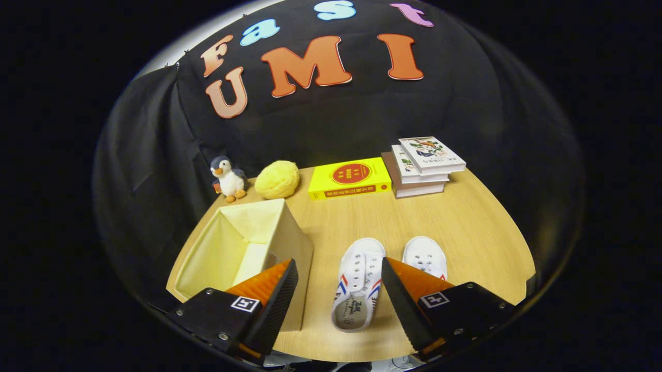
Please tell me the depth of the cream fabric storage box at x=242, y=248 as seen from the camera. Use inches. Digits only. -> 15.4
Can you tell if the yellow book at x=349, y=177 is closer to the camera than the table at x=465, y=222? -> no
From this vantage point, how far off is the yellow fuzzy ball at x=277, y=179? Use inches. Digits only. -> 21.1
